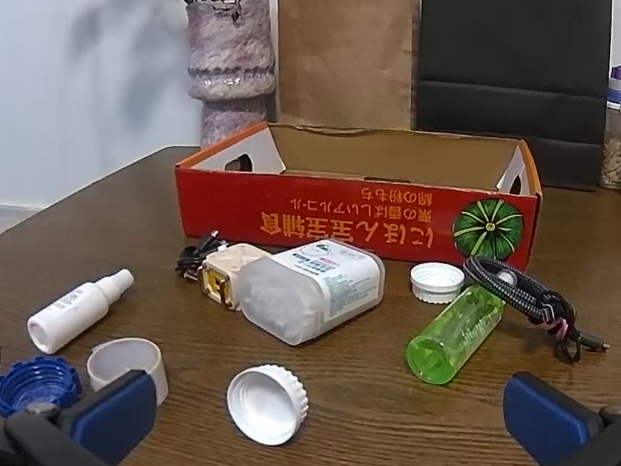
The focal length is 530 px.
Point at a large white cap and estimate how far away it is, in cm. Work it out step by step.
Position in the image: (268, 403)
Edges: (235, 376), (298, 429)
Span in pixels = √((298 − 235)² + (429 − 376)²) = 82 px
True span ≈ 4.3 cm
Depth = focal length × true span ÷ span in pixels = 530 × 4.3 ÷ 82 = 27.8 cm
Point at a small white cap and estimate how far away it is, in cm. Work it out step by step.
Position in the image: (437, 282)
Edges: (410, 283), (462, 283)
Span in pixels = 462 − 410 = 52 px
True span ≈ 4.0 cm
Depth = focal length × true span ÷ span in pixels = 530 × 4.0 ÷ 52 = 40.8 cm
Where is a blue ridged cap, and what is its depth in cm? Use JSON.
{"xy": [35, 388], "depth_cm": 27.5}
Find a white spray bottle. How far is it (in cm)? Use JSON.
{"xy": [80, 311], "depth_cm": 34.3}
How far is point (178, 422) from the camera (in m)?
0.276
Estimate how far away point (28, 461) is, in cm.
7.0
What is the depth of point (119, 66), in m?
0.900
